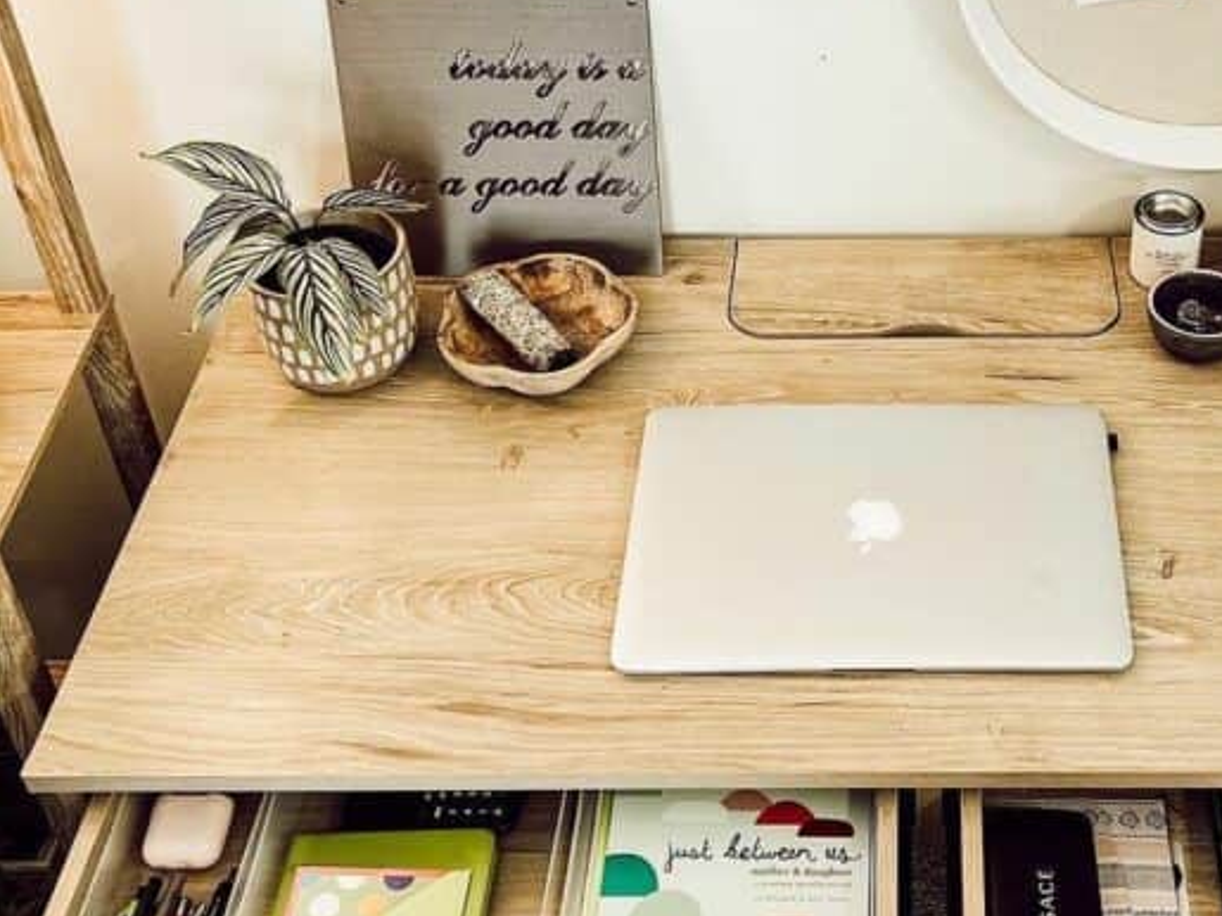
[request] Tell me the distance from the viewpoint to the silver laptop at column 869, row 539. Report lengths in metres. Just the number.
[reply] 1.64
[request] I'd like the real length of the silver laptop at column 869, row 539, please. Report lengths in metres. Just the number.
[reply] 0.31
